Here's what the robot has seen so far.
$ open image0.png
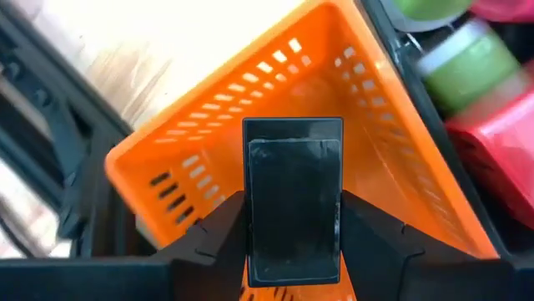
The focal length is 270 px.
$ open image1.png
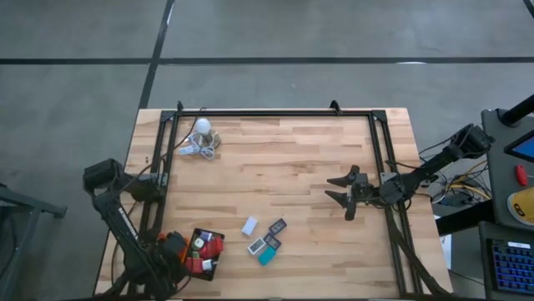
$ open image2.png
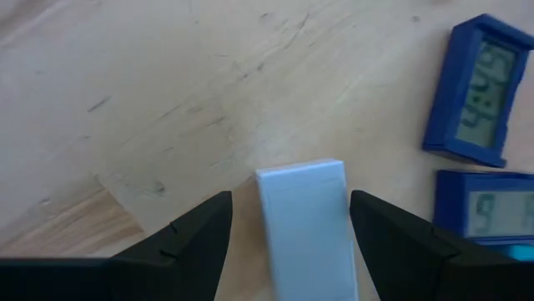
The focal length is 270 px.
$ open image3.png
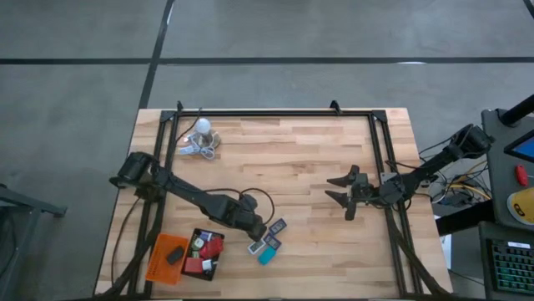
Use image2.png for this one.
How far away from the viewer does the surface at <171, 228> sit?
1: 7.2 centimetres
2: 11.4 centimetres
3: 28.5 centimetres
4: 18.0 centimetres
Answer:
1
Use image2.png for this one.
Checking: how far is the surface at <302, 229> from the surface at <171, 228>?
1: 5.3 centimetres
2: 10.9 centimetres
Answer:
1
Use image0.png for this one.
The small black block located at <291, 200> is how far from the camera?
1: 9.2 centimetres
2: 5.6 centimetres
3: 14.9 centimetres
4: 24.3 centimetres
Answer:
1
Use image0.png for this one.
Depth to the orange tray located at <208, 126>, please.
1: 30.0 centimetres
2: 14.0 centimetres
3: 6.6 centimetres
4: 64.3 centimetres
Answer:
2
